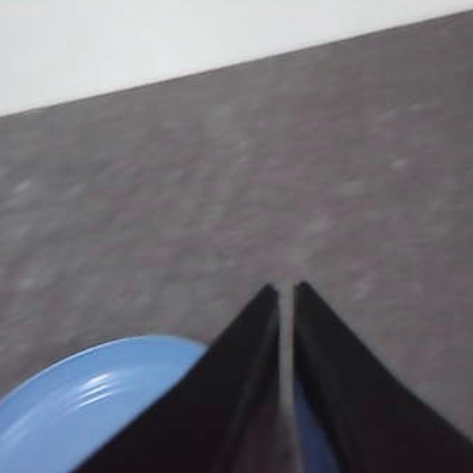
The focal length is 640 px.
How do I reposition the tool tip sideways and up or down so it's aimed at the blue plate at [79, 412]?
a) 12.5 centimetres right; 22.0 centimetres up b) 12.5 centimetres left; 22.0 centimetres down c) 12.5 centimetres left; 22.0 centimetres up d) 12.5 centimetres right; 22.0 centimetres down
b
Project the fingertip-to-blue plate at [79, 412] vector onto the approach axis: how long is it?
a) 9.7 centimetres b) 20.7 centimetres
b
